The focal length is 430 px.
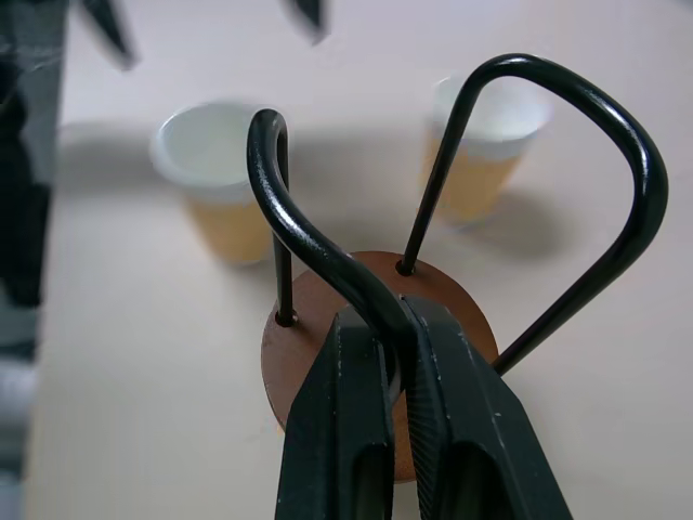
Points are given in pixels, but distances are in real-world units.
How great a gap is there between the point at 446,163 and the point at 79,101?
386mm

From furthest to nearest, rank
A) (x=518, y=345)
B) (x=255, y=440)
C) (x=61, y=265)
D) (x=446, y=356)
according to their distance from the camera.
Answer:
(x=61, y=265), (x=255, y=440), (x=518, y=345), (x=446, y=356)

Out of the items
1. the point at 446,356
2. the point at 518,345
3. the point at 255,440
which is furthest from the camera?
the point at 255,440

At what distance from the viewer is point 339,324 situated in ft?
0.256

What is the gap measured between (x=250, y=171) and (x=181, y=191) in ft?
0.554

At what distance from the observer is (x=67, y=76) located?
0.411 meters

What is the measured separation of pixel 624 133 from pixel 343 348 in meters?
0.069

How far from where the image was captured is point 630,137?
82 millimetres

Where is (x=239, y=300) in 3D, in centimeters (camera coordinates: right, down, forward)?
(-6.4, 2.6, 27.4)

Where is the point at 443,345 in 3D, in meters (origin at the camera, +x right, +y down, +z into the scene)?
(0.018, 0.015, 0.073)

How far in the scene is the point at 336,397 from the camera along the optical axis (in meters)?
0.064

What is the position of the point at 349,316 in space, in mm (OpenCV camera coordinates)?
(2, 11, 80)

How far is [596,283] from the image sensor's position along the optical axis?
0.093 meters

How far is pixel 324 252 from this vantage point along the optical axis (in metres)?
0.072

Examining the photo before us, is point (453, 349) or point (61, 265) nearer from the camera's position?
point (453, 349)

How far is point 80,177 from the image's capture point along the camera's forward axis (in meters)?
0.333

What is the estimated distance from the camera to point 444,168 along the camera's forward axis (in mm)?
142

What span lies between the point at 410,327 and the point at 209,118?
0.739 ft

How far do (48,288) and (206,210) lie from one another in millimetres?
127

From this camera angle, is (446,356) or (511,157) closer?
(446,356)

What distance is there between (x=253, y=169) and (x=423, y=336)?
43 millimetres

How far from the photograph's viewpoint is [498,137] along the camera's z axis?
0.833 feet

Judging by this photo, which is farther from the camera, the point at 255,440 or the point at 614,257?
the point at 255,440
